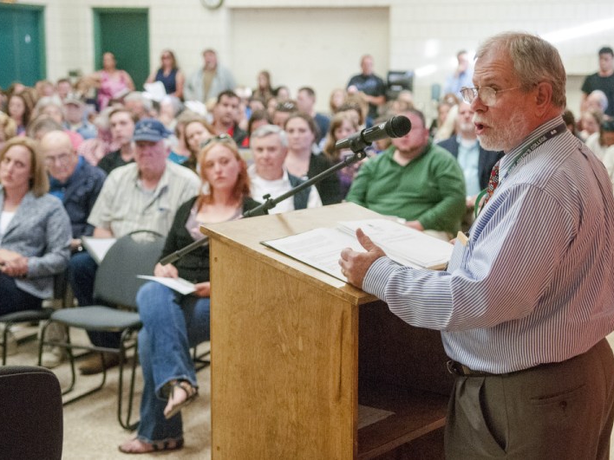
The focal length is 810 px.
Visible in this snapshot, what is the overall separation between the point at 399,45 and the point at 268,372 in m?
9.42

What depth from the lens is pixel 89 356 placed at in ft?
13.4

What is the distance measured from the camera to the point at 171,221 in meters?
4.00

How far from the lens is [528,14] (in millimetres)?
10166

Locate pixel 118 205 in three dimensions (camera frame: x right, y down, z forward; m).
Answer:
(-0.95, -0.12, 4.11)

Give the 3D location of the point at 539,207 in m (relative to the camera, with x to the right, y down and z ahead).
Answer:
(0.42, -0.04, 1.45)

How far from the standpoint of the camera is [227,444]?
80.6 inches

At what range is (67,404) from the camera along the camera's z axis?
349cm

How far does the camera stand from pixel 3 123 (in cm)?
507

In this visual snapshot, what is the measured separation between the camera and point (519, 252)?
1.45 metres

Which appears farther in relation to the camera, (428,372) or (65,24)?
(65,24)

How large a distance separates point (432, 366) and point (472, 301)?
0.78 metres

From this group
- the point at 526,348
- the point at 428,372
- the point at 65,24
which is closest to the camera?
the point at 526,348

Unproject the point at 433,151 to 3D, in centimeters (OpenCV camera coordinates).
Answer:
(68, -42, 436)

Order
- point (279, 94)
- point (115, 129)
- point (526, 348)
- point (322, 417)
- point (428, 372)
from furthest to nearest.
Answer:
1. point (279, 94)
2. point (115, 129)
3. point (428, 372)
4. point (322, 417)
5. point (526, 348)

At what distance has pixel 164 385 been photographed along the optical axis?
290cm

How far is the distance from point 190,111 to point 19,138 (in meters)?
2.52

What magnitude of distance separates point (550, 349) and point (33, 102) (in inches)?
292

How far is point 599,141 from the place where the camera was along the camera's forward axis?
6.05 metres

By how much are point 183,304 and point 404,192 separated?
1.64 metres

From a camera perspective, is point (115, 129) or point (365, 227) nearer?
point (365, 227)

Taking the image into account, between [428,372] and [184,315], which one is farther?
[184,315]

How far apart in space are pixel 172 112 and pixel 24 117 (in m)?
1.39
